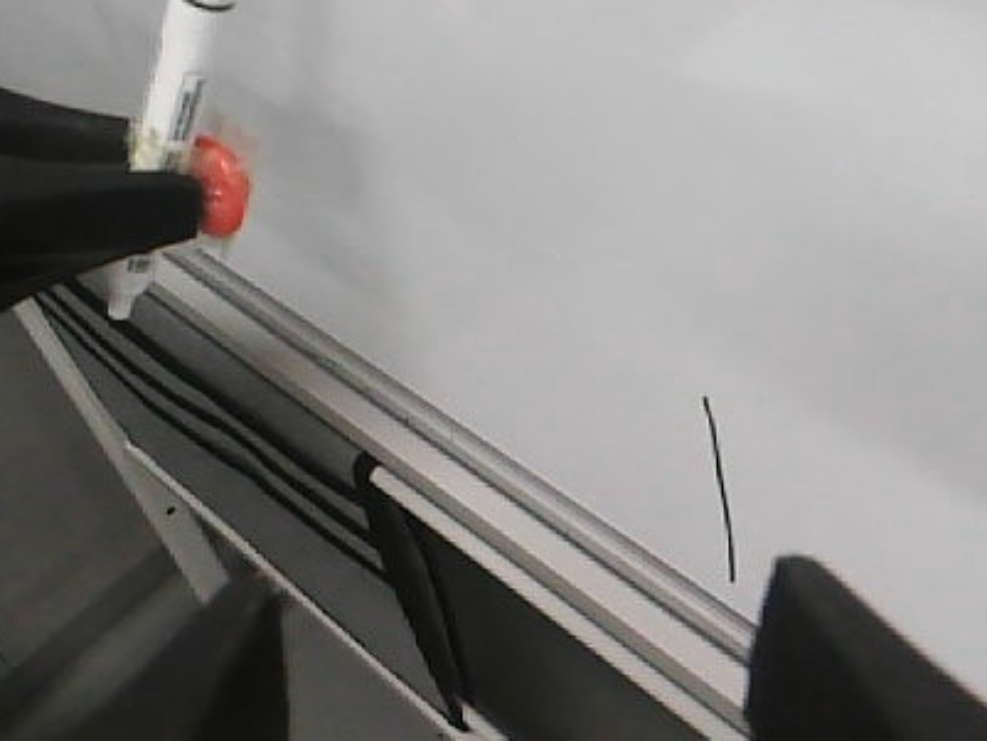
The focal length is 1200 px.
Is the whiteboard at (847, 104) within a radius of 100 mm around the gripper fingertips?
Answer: no
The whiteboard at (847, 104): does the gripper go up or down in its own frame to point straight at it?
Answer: up
